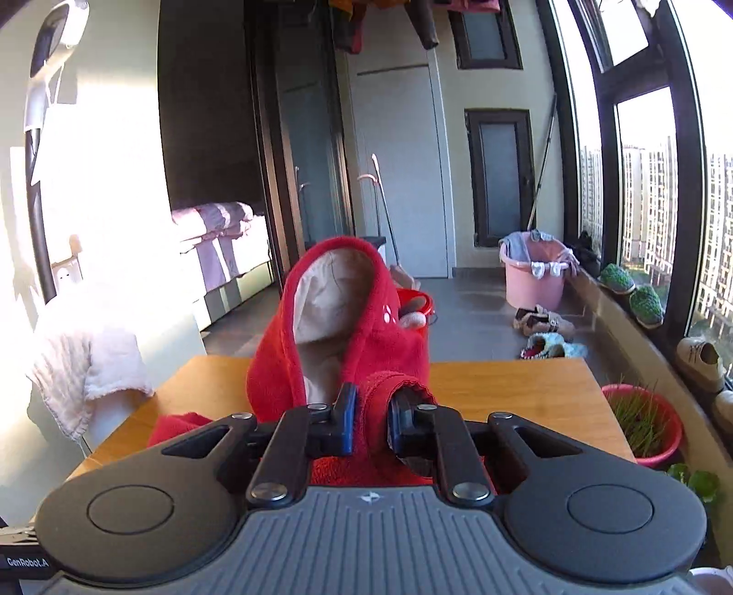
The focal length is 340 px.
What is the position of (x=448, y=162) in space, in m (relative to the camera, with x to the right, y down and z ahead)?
(0.527, -1.030, 2.165)

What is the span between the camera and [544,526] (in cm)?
4.6

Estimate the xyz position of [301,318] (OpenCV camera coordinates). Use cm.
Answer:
(-7.6, 0.6, 36.6)

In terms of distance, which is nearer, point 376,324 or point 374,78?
point 376,324

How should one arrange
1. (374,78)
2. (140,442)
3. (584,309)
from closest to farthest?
1. (140,442)
2. (584,309)
3. (374,78)

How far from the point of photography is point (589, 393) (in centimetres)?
33.3

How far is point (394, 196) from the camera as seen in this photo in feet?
7.657

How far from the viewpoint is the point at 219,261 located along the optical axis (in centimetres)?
192.9

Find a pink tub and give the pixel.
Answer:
[533,292]

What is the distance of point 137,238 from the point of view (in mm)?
664

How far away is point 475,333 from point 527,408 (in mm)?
1400

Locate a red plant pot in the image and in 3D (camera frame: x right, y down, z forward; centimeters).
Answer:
(642, 426), at (77.8, 32.7, 72.2)

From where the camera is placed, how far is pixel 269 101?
137.5 centimetres

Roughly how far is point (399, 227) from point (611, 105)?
1652mm

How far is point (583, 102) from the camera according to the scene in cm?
152.0

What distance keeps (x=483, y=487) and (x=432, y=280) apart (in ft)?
8.059

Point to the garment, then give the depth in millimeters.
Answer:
[380, 348], 360 millimeters

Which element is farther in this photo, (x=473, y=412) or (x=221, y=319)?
(x=221, y=319)

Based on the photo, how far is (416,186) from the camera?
2.276 m

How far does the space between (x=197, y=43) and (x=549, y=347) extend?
238.5 centimetres
